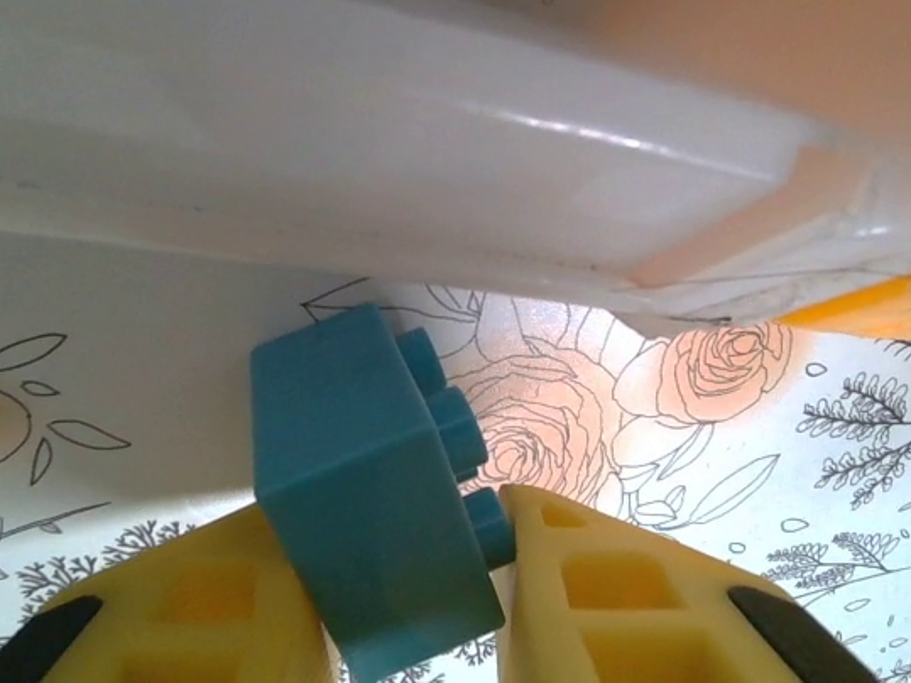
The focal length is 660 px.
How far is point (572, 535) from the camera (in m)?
0.07
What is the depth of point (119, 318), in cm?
8.6
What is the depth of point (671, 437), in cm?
11.6
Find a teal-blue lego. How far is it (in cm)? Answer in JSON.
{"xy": [364, 438], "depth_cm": 6.6}
